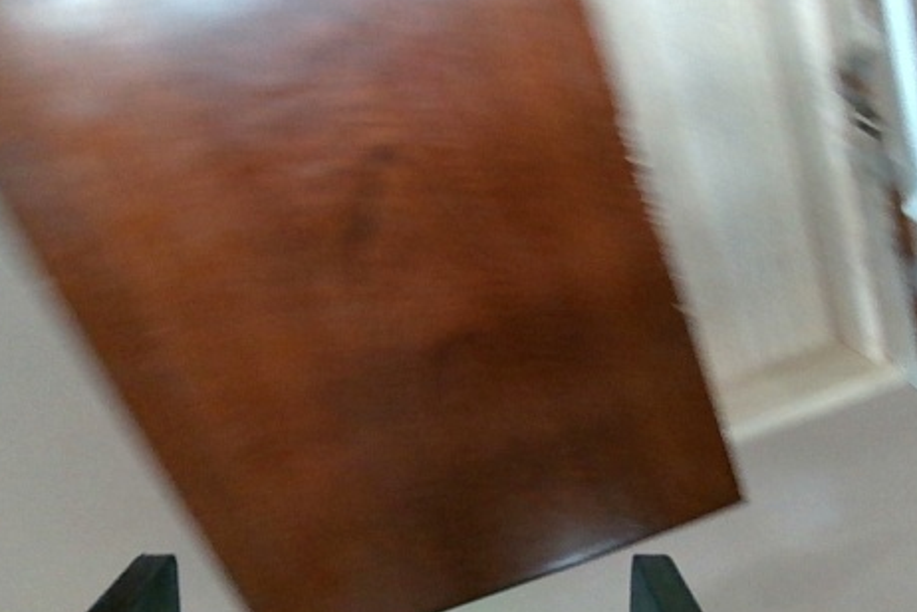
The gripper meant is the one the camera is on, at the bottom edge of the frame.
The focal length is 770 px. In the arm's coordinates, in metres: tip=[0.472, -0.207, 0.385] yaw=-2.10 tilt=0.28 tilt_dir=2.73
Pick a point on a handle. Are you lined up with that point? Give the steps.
Handle: pixel (894, 26)
Where the gripper would land: (414, 287)
Error right in the image ~ 0.211 m
Error up in the image ~ 0.103 m
Image right, in the arm's axes = (cos(yaw), sin(yaw)) = (cos(-2.10), sin(-2.10)) = (-0.505, -0.863)
Image up, in the arm's axes = (-sin(yaw), cos(yaw)) = (0.863, -0.505)
Move = error right * image right + error up * image up = 0.211 * (-0.505, -0.863) + 0.103 * (0.863, -0.505) = (-0.018, -0.234) m
Goal = tip + move = (0.472, -0.207) + (-0.018, -0.234) = (0.454, -0.441) m
Distance to move = sqrt((-0.018)**2 + (-0.234)**2) = 0.235 m
Lined up (within 0.02 m)? 0.235 >= 0.02, so no
